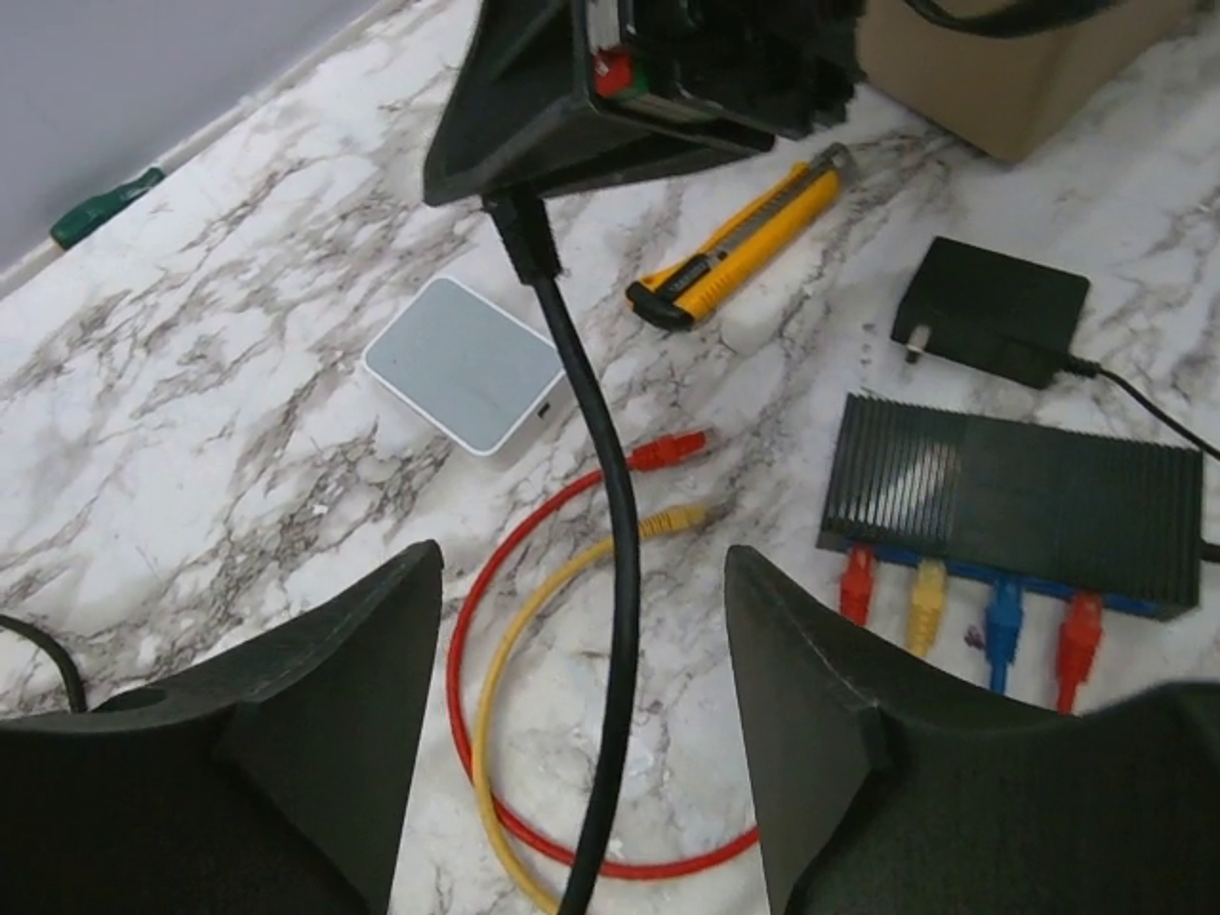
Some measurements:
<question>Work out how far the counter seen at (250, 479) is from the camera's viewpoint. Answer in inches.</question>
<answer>16.2 inches.</answer>
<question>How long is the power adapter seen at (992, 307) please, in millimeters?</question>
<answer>72 millimeters.</answer>
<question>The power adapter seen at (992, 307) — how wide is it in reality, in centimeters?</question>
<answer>5.1 centimeters.</answer>
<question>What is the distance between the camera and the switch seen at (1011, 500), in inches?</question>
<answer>11.8 inches.</answer>
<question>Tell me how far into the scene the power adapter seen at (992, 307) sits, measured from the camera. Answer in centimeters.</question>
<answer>32.9 centimeters.</answer>
